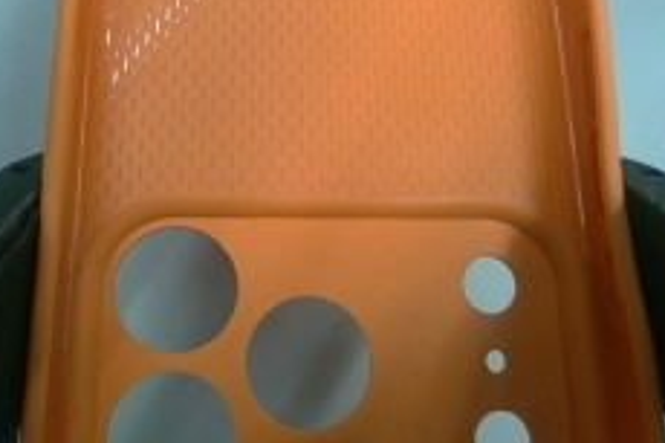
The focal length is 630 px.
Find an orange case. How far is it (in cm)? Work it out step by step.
Location: (333, 88)
Edge pixels: (50, 143), (614, 143)
Span in pixels = 614 - 50 = 564 px
True span: about 7.0 cm
Distance from the camera = focal length * true span / span in pixels = 630 * 7.0 / 564 = 7.8 cm
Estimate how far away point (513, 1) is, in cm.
8.7
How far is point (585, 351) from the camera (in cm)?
7.7
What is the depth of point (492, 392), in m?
0.08
